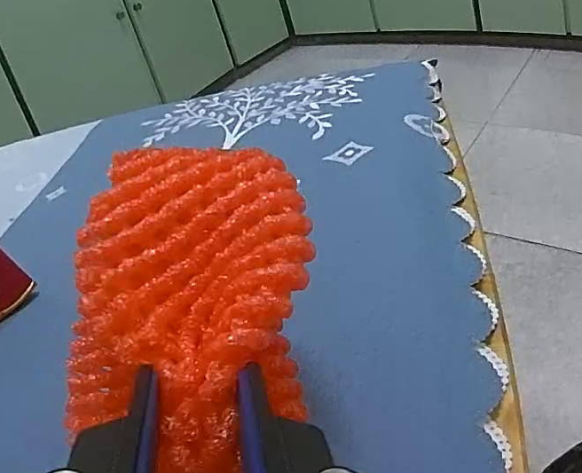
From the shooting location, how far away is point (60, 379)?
23.6cm

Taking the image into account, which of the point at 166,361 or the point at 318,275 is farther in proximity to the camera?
the point at 318,275

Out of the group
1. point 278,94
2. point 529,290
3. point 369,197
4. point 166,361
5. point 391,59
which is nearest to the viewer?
point 166,361

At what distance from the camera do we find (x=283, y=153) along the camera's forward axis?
37.9cm

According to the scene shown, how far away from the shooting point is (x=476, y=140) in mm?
1375

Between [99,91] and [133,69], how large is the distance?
163 mm

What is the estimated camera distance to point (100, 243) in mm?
142

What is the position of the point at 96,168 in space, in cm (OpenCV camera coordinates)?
(-16.4, -5.9, 43.9)

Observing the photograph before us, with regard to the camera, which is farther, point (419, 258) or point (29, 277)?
point (29, 277)

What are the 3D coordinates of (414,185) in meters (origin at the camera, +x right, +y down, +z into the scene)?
(0.072, -0.029, 0.307)

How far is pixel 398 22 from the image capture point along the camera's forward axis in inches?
84.43

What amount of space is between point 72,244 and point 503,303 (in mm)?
774

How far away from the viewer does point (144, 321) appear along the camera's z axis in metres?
0.125

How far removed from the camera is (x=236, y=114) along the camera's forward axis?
1.493 ft

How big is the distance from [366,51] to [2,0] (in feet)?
4.729

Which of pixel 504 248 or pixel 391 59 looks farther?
pixel 391 59

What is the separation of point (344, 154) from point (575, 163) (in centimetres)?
108.0

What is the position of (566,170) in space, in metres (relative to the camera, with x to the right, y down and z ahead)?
(0.665, -0.153, 1.179)

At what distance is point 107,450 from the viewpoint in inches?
3.25

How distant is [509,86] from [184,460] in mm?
1752

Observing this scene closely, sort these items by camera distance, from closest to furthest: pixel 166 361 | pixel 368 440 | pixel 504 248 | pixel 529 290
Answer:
pixel 166 361 < pixel 368 440 < pixel 529 290 < pixel 504 248

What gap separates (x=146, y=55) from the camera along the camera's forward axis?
185.7cm

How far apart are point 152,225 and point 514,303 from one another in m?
0.874
